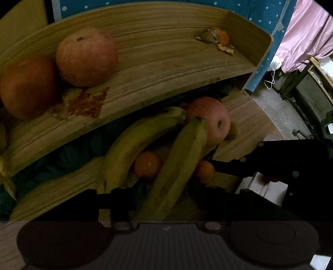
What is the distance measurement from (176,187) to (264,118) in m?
0.235

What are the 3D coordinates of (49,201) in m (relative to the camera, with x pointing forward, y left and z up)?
(0.143, 0.150, -0.072)

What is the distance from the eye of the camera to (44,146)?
111mm

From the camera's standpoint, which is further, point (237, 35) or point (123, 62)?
point (237, 35)

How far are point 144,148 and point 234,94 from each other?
0.210 meters

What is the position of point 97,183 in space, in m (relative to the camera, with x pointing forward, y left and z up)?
(0.145, 0.073, -0.040)

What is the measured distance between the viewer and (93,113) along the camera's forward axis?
0.131 m

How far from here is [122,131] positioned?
0.168 meters

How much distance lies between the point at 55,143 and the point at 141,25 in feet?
0.591

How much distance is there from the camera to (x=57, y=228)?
1.82 inches

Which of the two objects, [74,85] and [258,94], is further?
[258,94]

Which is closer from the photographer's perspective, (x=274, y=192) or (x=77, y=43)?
(x=77, y=43)

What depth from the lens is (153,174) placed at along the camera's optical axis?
0.531 ft

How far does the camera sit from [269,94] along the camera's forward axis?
1.478 metres

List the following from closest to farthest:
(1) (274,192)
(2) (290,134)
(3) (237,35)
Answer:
(1) (274,192) → (3) (237,35) → (2) (290,134)

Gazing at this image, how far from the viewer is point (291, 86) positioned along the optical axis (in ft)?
4.417

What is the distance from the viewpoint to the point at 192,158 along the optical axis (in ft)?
0.456

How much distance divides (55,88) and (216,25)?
0.280 metres

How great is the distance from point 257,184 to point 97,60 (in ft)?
0.817

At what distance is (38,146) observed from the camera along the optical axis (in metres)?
0.109

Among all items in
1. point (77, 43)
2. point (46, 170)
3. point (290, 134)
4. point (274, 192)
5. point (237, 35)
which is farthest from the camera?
point (290, 134)

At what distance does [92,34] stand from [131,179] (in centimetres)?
16.2

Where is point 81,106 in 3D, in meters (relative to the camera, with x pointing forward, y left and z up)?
(0.132, 0.084, 0.037)
